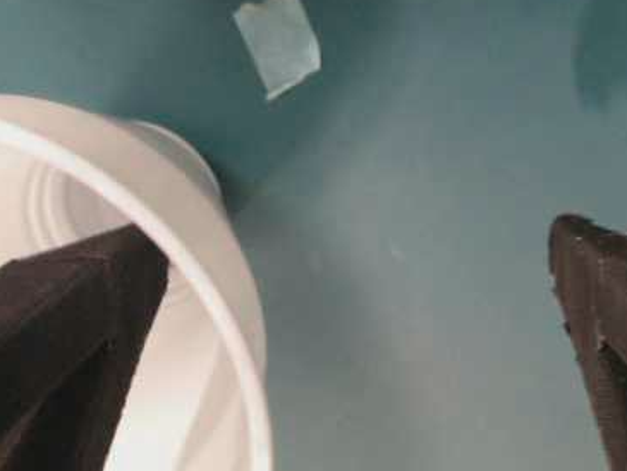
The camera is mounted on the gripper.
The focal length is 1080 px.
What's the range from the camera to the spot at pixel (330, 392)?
21.4cm
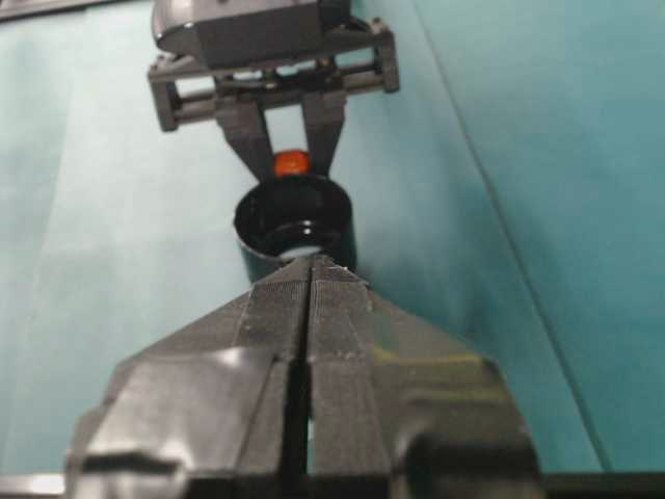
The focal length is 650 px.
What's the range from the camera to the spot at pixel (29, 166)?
56.4cm
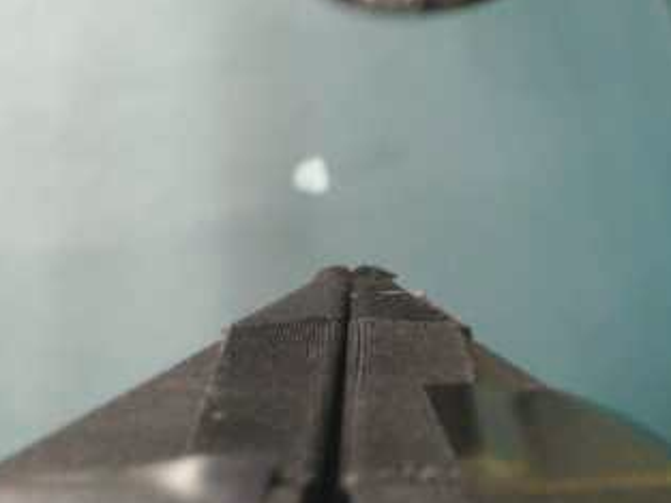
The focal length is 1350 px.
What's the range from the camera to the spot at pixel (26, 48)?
58.9cm
